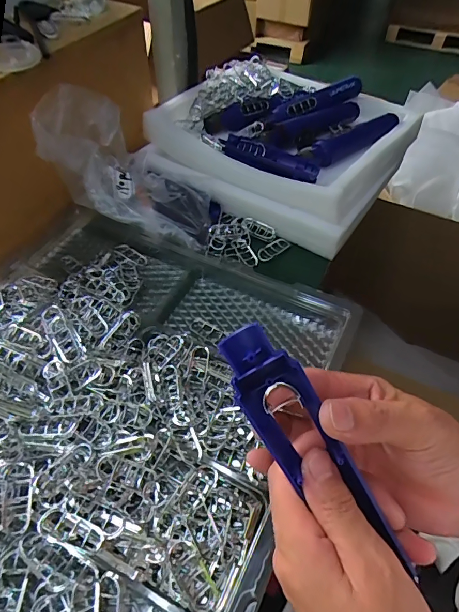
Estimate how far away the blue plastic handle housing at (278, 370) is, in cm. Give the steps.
Edges: (284, 351), (414, 582)
True size ≈ 14.7 cm
Size in the image = sqrt((414 - 284)^2 + (582 - 351)^2) = 265 px
Focal length ≈ 400 px
Distance from the camera = focal length * true size / size in the image = 400 * 14.7 / 265 = 22.2 cm
